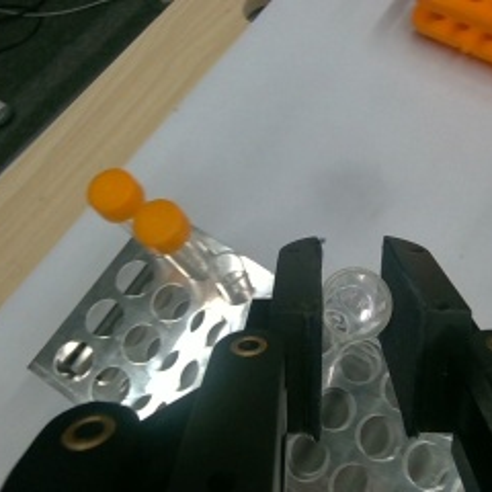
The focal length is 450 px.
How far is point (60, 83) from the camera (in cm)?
121.8
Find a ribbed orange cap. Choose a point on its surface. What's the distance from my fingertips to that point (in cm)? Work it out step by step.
Where the fingertips would meet: pixel (347, 275), depth ≈ 11.4 cm
Ribbed orange cap: pixel (115, 191), depth ≈ 18.2 cm
Forward = object depth - fingertip depth = 18.2 - 11.4 = 6.8 cm
Right of the fingertips ≈ -8.9 cm
Down from the fingertips ≈ -3.0 cm
Total distance = √(forward² + right² + down²) = √(6.8² + (-8.9)² + (-3.0)²) = 11.6 cm
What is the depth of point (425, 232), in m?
0.31
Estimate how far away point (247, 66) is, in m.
0.37
